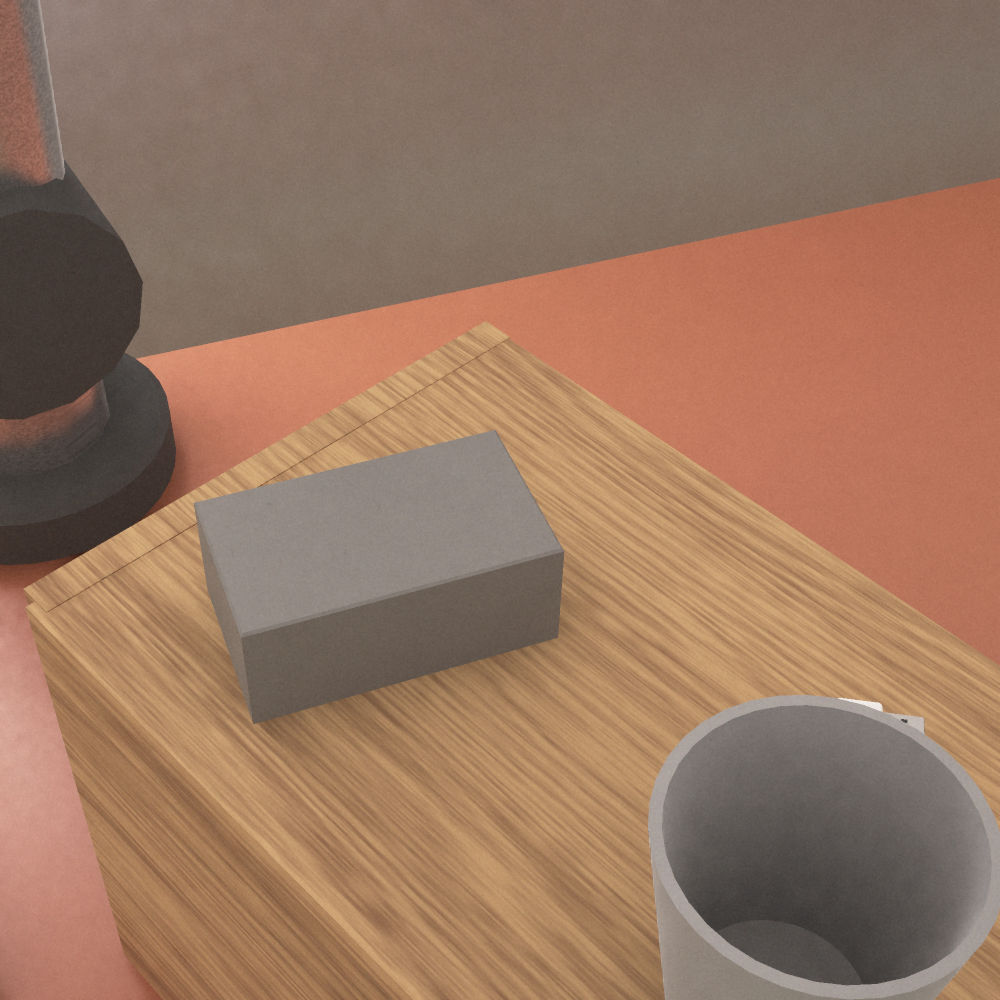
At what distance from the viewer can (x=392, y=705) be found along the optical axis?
0.46 meters

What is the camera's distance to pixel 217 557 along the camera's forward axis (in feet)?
1.45

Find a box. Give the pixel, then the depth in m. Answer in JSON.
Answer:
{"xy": [379, 573], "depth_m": 0.440}

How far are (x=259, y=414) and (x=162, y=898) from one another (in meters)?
0.37

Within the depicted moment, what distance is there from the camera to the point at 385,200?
1038mm

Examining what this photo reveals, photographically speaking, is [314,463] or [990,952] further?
[314,463]

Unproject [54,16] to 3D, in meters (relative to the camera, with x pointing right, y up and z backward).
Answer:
(-0.247, 0.268, -0.875)

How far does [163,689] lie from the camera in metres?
0.46

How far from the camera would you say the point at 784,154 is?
1135mm

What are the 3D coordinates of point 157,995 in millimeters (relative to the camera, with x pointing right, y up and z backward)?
(-133, -193, -615)

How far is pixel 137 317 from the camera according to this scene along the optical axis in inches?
28.38

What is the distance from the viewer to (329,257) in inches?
41.45

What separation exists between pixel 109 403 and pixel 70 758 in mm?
313

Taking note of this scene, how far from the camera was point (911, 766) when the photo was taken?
1.176ft

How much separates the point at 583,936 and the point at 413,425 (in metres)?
0.20

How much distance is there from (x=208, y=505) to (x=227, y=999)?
0.18m

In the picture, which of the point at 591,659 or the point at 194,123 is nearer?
the point at 591,659

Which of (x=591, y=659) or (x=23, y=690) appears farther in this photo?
(x=23, y=690)
